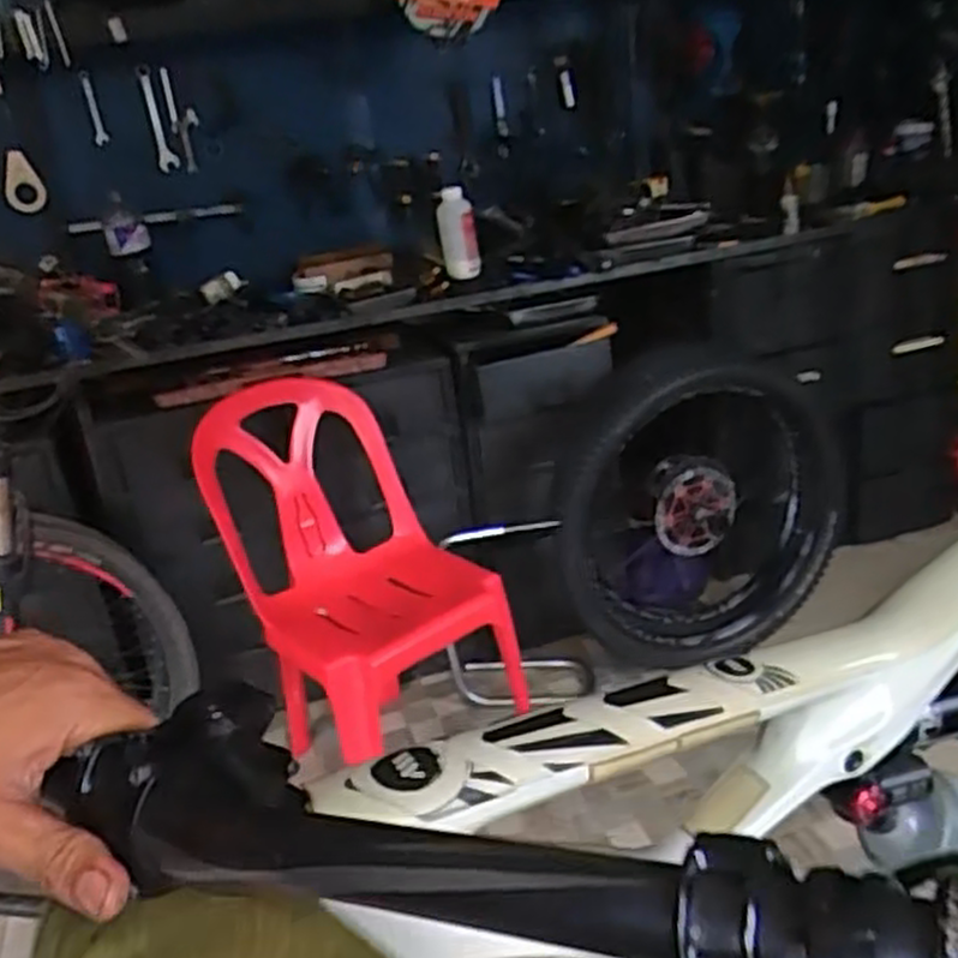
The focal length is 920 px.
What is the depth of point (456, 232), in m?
1.87
